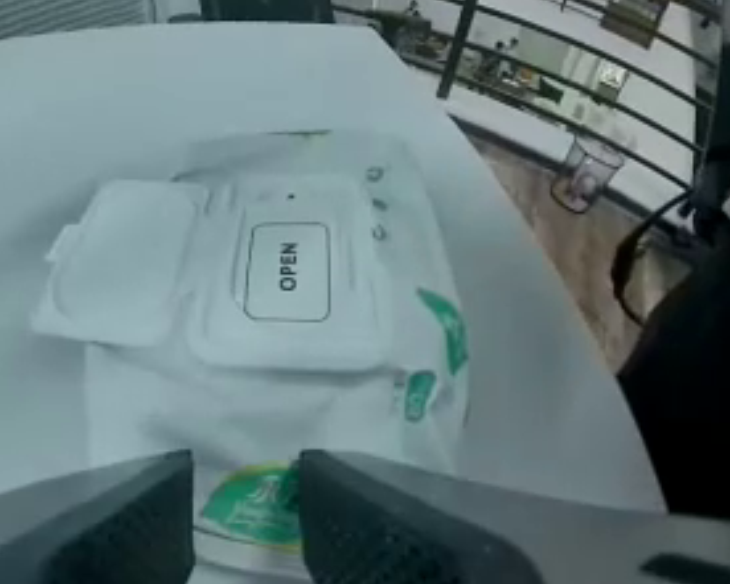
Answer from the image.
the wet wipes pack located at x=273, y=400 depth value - 115 mm.
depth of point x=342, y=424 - 121 mm.
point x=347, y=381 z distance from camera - 123 mm.
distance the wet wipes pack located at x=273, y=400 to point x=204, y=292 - 40 mm.
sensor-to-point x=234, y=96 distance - 292 mm.
